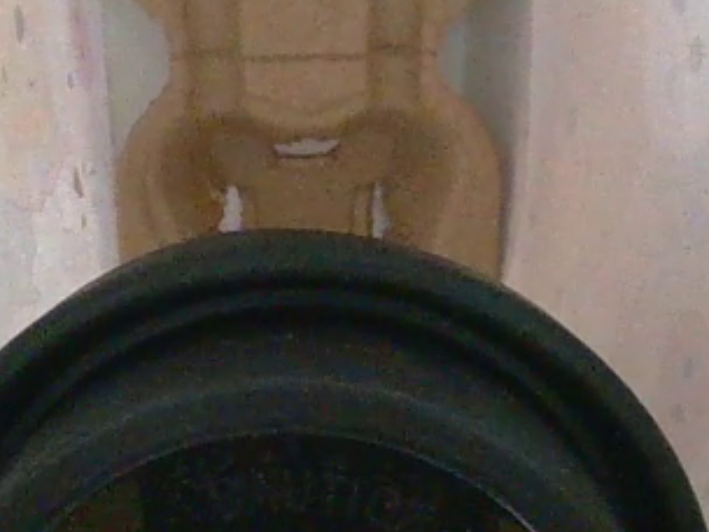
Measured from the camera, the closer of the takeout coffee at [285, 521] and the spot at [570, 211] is the takeout coffee at [285, 521].
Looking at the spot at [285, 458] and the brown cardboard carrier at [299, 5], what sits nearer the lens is the spot at [285, 458].
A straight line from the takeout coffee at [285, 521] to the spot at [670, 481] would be 4.1 centimetres long.
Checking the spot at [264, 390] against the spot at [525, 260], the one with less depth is the spot at [264, 390].
